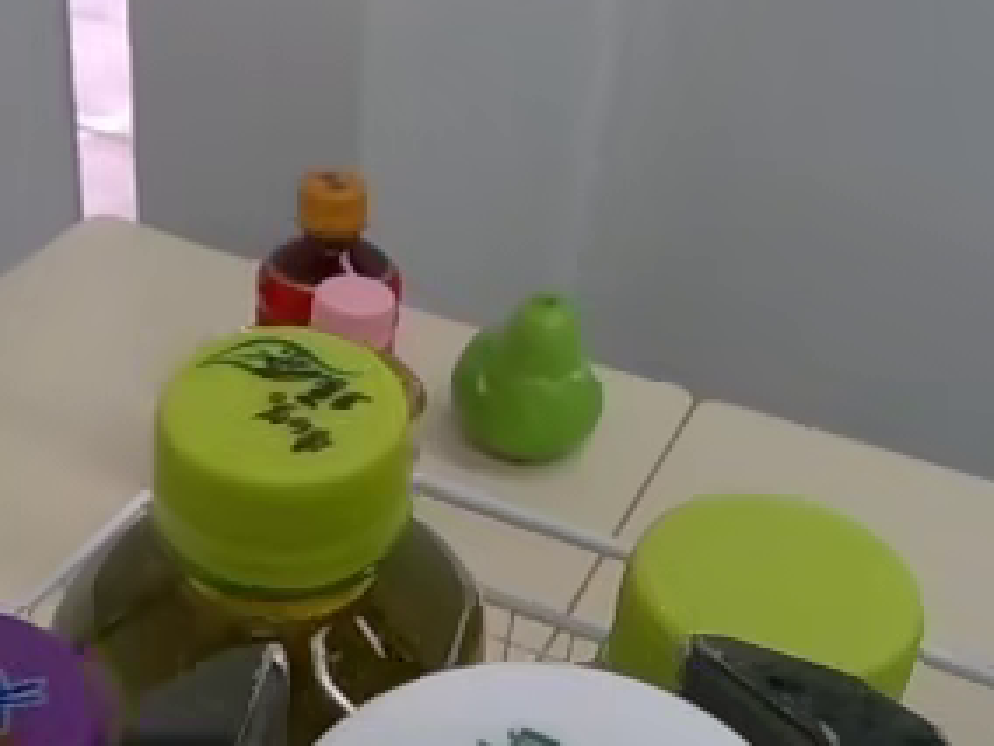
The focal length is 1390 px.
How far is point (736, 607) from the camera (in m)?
0.146
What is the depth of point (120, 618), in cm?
17.9
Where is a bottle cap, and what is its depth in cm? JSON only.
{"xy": [281, 429], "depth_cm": 16.6}
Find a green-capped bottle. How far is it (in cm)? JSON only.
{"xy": [281, 534], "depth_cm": 16.4}
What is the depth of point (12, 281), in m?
0.812
